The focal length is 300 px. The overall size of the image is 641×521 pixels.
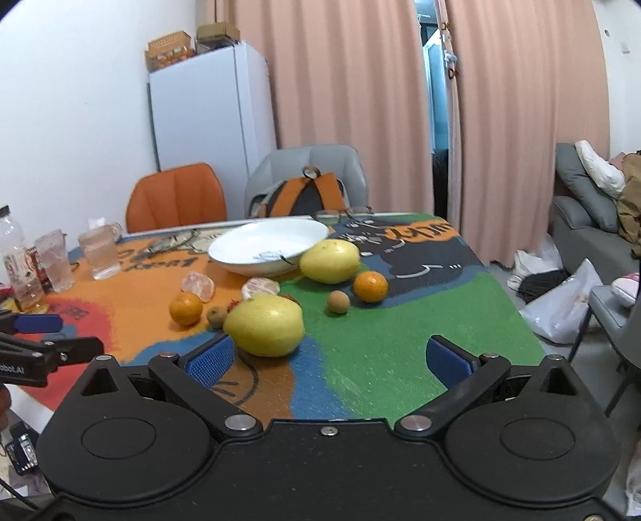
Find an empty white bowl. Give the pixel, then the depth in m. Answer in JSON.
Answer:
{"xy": [269, 247], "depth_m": 0.536}

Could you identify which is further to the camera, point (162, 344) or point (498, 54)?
point (498, 54)

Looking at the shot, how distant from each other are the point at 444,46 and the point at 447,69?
0.517 ft

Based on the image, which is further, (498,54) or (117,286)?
(498,54)

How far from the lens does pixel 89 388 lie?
6.1 centimetres

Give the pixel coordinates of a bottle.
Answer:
(16, 265)

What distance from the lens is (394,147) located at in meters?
1.604

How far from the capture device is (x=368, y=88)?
1.496m

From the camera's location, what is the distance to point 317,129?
1.623 m

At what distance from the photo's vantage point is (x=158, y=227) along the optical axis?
1.201 metres

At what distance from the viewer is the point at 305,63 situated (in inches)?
57.36

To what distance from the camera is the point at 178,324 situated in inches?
13.54

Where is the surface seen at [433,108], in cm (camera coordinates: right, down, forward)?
(62.8, -93.9, 154.1)

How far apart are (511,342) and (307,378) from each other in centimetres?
20.9

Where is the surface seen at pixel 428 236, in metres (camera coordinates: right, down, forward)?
(0.189, -0.053, 0.543)

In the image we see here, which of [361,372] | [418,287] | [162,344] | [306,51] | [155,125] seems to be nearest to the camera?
[361,372]

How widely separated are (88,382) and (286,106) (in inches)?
70.59

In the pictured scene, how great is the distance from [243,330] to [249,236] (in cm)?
32.3

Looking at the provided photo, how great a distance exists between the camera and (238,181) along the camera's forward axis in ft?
4.274
